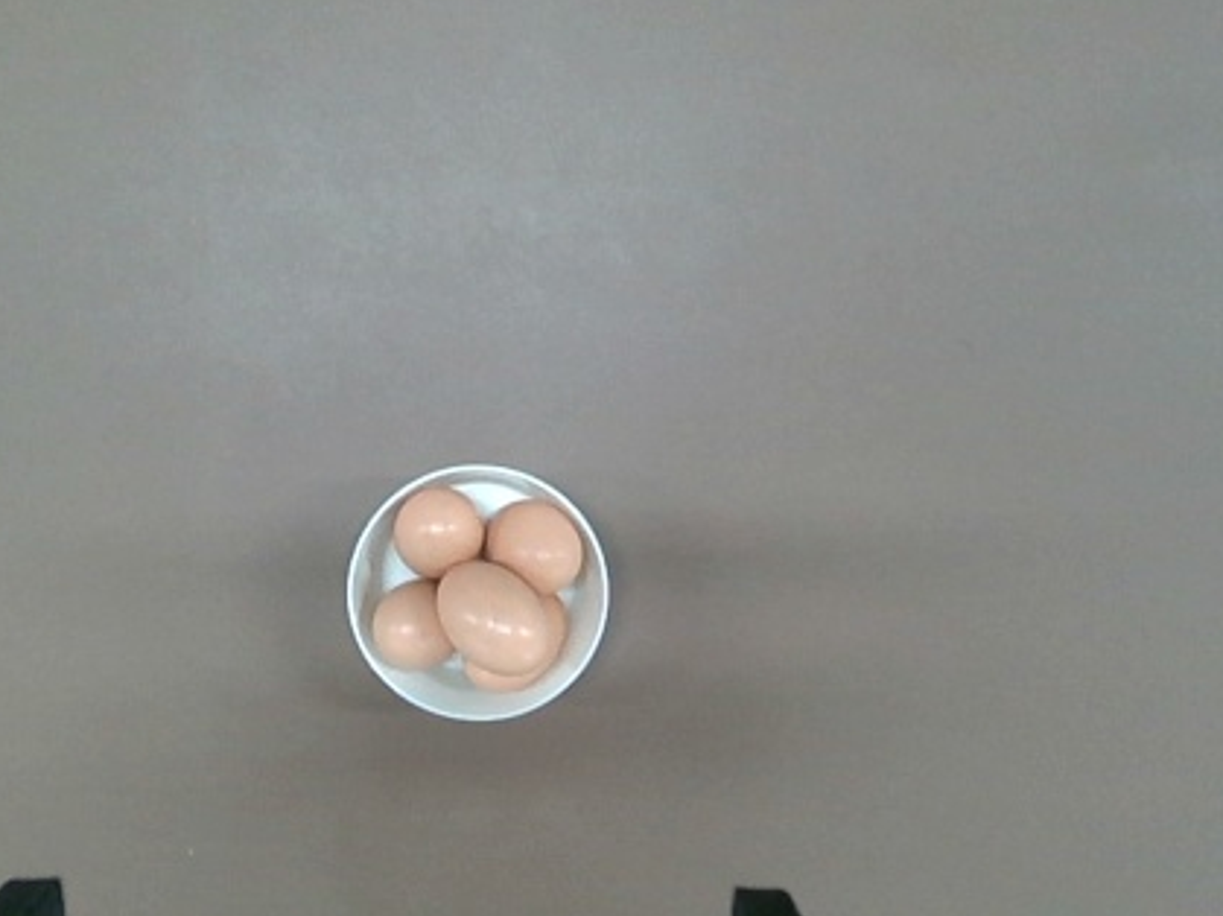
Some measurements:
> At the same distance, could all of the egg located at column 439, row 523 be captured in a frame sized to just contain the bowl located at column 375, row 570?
Yes
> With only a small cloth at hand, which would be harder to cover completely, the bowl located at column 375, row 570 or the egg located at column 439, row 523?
The bowl
